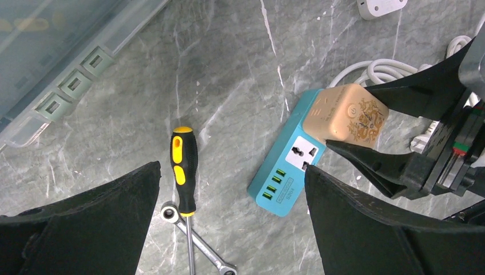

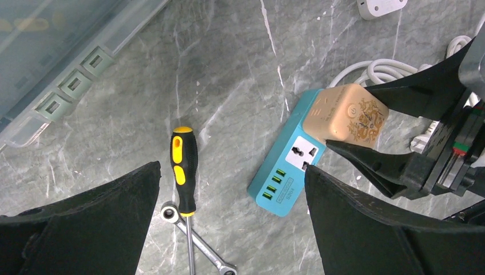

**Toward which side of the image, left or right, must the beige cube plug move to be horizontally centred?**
Left

